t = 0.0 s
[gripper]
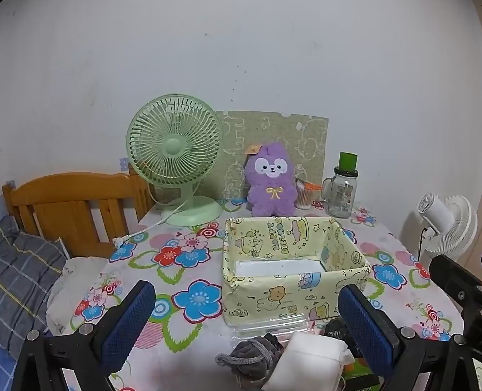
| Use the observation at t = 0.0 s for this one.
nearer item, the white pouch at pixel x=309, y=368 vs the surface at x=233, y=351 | The white pouch at pixel x=309, y=368 |
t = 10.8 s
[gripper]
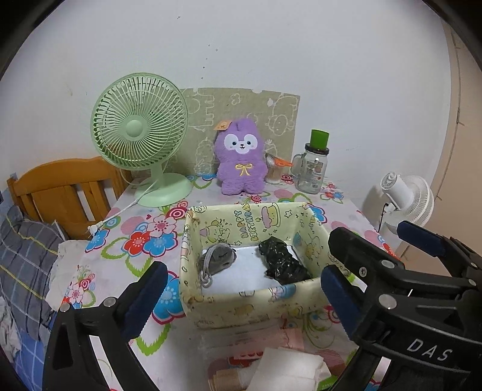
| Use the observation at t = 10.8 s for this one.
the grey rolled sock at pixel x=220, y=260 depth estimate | 0.259 m |
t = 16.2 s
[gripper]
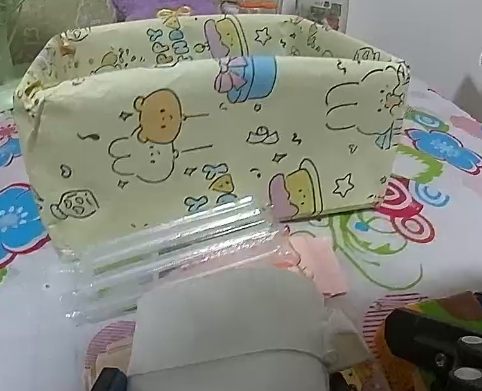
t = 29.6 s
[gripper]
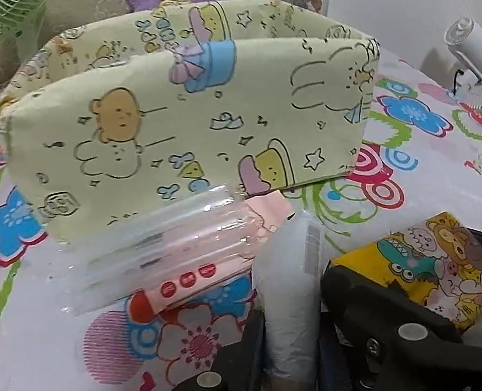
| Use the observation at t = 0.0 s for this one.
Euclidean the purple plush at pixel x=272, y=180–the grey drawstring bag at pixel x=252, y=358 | 0.455 m |
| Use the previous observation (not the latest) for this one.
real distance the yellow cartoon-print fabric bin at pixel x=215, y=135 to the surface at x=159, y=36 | 0.151 m |
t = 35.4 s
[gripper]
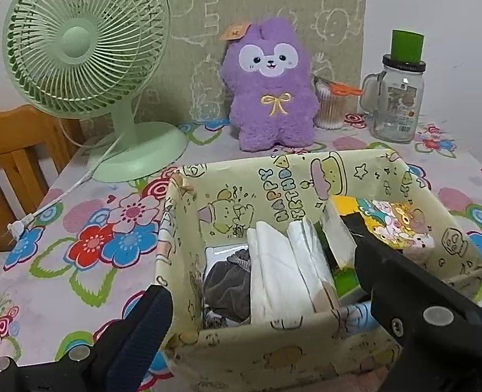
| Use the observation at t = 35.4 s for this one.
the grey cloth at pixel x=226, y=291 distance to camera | 0.221 m |
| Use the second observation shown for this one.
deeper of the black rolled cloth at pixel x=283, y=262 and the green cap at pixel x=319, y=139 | The green cap |
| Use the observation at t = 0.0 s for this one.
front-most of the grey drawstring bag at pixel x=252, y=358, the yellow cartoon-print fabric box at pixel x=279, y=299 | The grey drawstring bag |
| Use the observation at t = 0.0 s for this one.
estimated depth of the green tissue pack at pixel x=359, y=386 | 0.143 m |
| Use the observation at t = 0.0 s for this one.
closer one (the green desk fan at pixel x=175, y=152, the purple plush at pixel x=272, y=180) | The green desk fan |
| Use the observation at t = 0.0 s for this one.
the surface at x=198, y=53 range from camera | 0.562 m |
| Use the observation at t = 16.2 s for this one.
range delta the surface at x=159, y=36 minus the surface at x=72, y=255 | 0.087 m |
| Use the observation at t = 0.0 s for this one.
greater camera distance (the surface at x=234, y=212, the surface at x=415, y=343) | The surface at x=234, y=212 |
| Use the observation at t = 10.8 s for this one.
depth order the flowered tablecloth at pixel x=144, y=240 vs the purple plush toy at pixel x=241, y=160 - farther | The purple plush toy |
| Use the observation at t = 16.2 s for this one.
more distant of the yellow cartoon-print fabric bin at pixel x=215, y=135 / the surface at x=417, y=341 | The yellow cartoon-print fabric bin at pixel x=215, y=135 |
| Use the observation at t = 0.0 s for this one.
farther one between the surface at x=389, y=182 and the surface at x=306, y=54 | The surface at x=389, y=182 |
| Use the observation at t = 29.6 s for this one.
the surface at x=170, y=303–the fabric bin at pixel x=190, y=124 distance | 0.082 m |
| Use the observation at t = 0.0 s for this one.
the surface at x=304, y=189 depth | 0.628 m |
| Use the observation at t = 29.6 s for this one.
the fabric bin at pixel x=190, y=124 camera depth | 0.140 m |
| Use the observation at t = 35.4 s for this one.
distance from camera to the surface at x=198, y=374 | 0.141 m |
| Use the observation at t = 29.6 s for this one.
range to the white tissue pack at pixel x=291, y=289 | 0.099 m |
